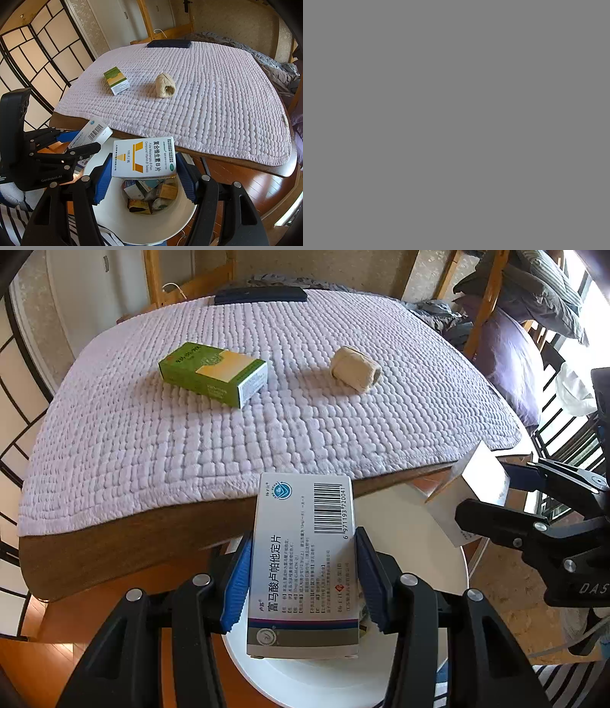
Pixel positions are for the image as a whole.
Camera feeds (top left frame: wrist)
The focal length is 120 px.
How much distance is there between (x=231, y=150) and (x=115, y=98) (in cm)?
25.2

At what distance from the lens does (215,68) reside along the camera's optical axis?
0.793ft

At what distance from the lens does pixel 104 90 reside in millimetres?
286

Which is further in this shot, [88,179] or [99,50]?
[99,50]

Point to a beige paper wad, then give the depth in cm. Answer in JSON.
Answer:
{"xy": [164, 86], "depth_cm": 20.2}

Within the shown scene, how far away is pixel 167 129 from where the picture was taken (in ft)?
0.61

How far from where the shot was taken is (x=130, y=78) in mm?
288

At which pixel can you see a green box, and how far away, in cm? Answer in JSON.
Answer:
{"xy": [116, 80], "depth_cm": 24.9}

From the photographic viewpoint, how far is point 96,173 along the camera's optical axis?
83mm

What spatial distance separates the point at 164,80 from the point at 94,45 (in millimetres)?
1476

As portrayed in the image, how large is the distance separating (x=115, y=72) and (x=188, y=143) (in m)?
0.24

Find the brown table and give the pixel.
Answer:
(272, 168)

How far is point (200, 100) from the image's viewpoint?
0.659 feet

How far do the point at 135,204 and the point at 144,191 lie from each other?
67 millimetres

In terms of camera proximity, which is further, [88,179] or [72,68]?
[72,68]

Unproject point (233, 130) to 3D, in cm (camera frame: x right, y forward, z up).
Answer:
(14.1, 15.4, -0.4)

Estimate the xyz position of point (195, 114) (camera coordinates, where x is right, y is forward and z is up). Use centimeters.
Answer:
(8.4, 18.7, 2.4)

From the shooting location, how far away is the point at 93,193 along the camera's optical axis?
0.216ft

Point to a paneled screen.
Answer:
[38,62]

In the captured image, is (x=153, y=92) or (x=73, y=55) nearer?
(x=153, y=92)

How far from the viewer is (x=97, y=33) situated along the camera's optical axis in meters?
1.00

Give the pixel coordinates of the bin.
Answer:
(182, 215)
